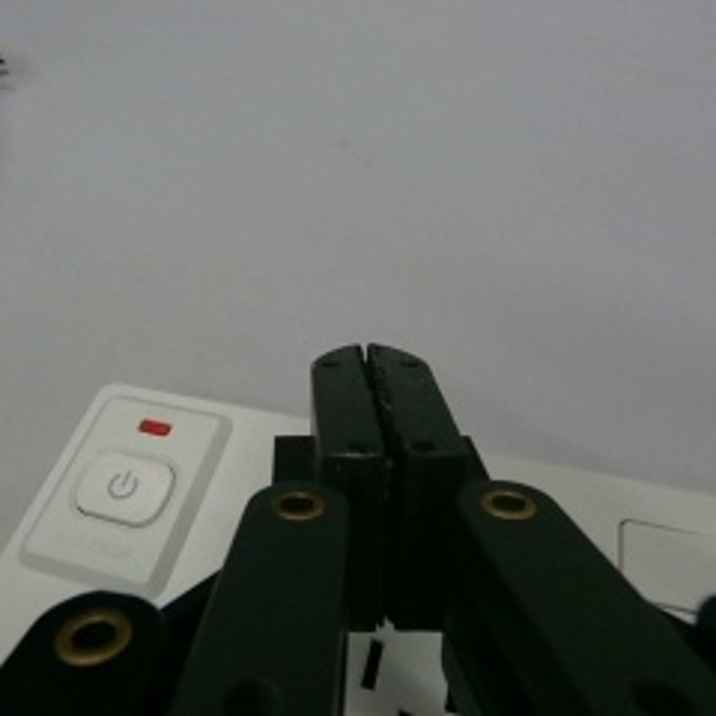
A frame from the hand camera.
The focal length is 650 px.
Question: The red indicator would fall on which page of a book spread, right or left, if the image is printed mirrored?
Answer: right

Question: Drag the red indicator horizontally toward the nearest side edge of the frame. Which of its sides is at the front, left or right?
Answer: left

